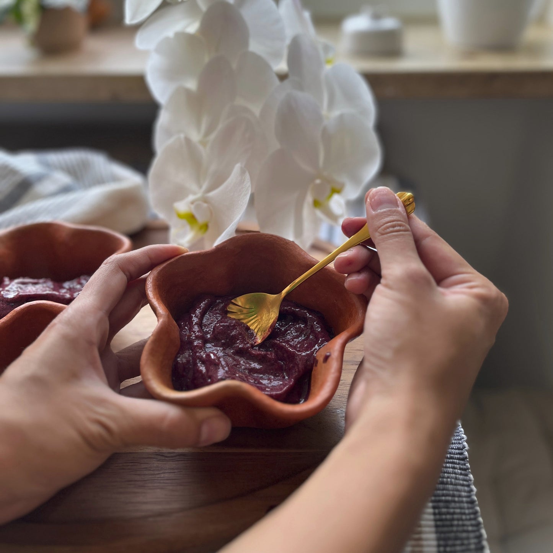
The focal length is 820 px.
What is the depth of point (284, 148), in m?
0.48
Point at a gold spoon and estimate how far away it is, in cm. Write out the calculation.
Pixel: (269, 303)
Edges: (243, 321), (412, 197)
Apparent span = √((412 − 243)² + (321 − 197)²) = 210 px
True span ≈ 11.5 cm
Depth = focal length × true span ÷ apparent span = 820 × 11.5 ÷ 210 = 44.9 cm
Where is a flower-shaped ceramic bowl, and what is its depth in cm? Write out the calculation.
Pixel: (237, 281)
Edges: (159, 320), (361, 325)
Apparent span = √((361 − 159)² + (325 − 320)²) = 202 px
True span ≈ 11.1 cm
Depth = focal length × true span ÷ apparent span = 820 × 11.1 ÷ 202 = 45.1 cm
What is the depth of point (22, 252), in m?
0.51
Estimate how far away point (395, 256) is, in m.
0.41
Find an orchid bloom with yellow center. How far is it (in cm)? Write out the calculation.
Pixel: (313, 167)
Edges: (279, 235), (340, 113)
Apparent span = √((340 − 279)² + (235 − 113)²) = 136 px
True span ≈ 8.3 cm
Depth = focal length × true span ÷ apparent span = 820 × 8.3 ÷ 136 = 50.0 cm
